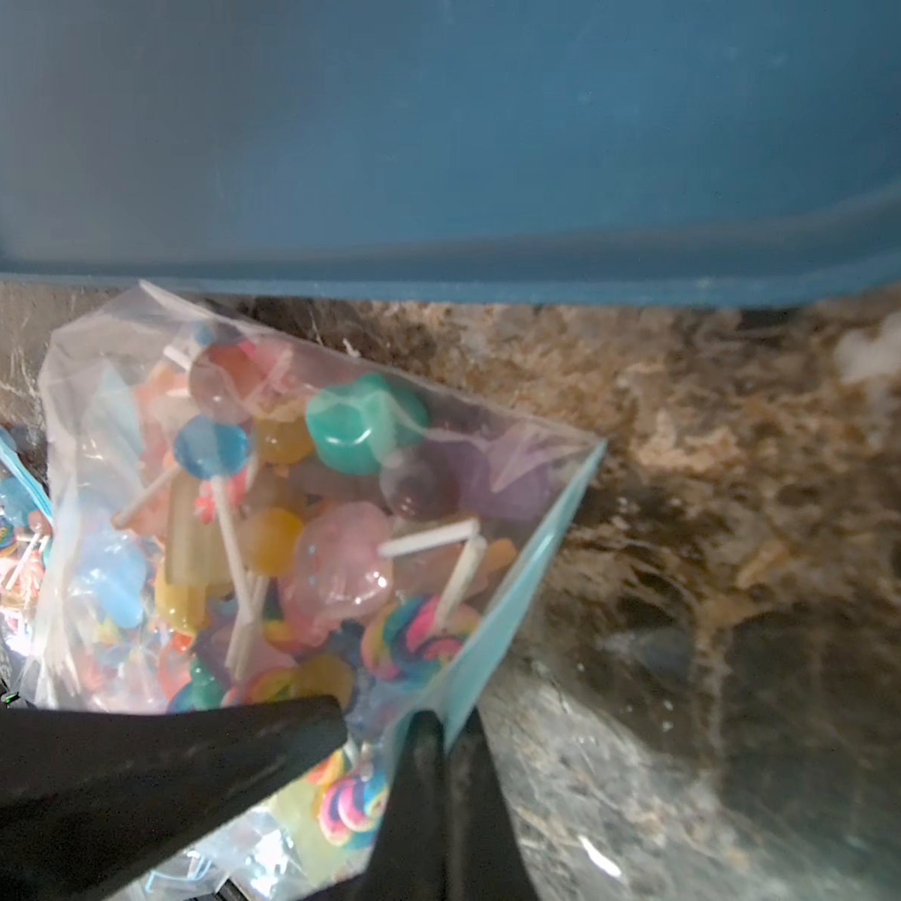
in my own camera frame should I move up or down so I'm pointing straight at the ziploc bag @ column 229, row 445
Up.

gripper cam: up or down to line up with the blue tray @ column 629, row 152?
Camera frame says up.

What advance is still needed to bring the fingertips level with the ziploc bag @ column 229, row 445?
I'd say 36 mm.

From the fingertips, how far forward (along the gripper axis) is the blue tray?
Something like 17 mm.

Sideways distance, fingertips to the blue tray?
Something like 25 mm right.

You're trying to reach the ziploc bag @ column 229, row 445. Move left or right?
Pretty sure it's left.

